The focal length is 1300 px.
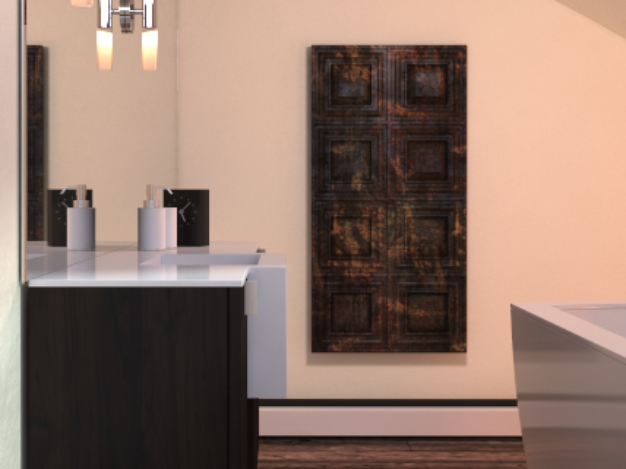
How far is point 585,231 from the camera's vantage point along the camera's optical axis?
5.46 metres

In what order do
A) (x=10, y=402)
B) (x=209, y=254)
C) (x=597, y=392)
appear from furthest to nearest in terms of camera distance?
(x=209, y=254) → (x=597, y=392) → (x=10, y=402)

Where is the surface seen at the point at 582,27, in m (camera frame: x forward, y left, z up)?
(5.44, -1.13, 0.87)

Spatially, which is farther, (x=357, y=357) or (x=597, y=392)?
(x=357, y=357)

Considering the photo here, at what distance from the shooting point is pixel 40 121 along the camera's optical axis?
2299 mm

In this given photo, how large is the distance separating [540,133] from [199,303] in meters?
3.47

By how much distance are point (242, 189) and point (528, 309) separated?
1.85 metres

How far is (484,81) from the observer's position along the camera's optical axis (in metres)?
5.43

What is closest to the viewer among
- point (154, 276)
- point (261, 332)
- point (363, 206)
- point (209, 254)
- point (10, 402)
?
point (10, 402)

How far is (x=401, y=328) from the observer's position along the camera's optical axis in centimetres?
540

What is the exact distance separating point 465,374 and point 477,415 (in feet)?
0.90

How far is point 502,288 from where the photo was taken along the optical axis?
546cm

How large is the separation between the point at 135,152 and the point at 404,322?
192 centimetres

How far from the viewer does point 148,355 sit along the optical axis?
2.21 meters

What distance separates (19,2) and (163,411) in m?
0.74

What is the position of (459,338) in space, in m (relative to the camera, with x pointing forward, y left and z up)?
(5.41, -0.61, -0.43)

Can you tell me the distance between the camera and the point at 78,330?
2.20 meters

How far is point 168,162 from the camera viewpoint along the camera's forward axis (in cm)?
498

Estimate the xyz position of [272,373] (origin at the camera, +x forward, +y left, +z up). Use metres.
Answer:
(2.63, 0.08, -0.28)

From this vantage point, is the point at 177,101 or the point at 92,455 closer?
the point at 92,455

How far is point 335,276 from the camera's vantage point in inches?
212

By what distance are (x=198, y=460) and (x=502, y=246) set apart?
339 centimetres

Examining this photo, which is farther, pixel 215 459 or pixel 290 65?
pixel 290 65
